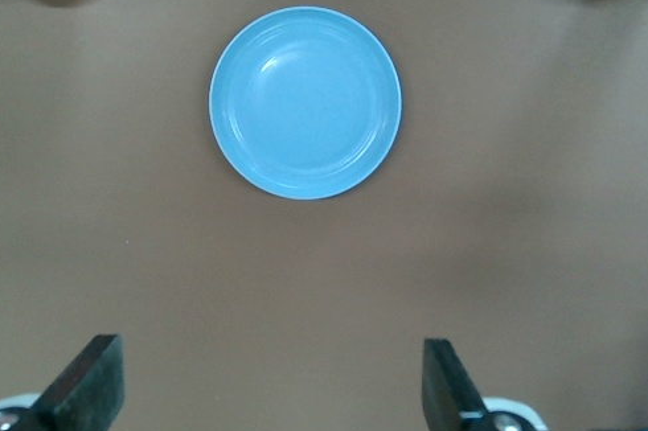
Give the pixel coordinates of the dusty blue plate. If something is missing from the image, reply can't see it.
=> (306, 102)
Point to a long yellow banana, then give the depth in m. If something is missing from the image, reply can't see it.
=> can't see it
